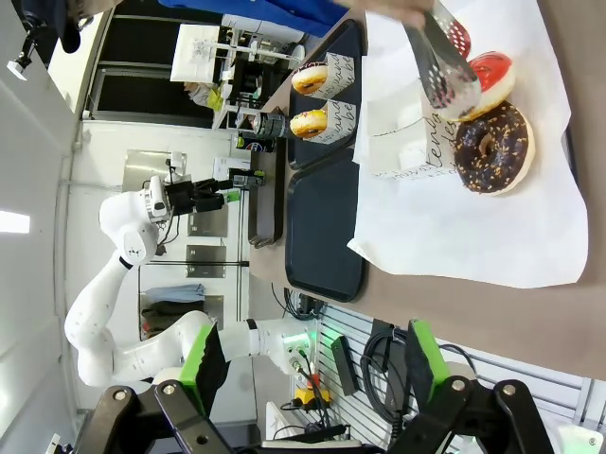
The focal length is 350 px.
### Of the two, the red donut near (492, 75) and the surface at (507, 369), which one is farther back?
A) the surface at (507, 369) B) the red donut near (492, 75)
A) the surface at (507, 369)

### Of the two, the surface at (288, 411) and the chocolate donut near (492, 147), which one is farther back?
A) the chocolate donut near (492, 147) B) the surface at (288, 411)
B) the surface at (288, 411)

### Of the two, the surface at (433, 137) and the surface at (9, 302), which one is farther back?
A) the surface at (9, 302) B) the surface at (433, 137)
A) the surface at (9, 302)

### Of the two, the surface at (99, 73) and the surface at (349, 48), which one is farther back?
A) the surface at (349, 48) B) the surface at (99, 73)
B) the surface at (99, 73)

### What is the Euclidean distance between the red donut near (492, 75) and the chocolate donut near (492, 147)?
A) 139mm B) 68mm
B) 68mm

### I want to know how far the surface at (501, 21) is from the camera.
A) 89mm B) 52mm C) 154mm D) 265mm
D) 265mm

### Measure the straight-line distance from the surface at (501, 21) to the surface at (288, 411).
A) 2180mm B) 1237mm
B) 1237mm

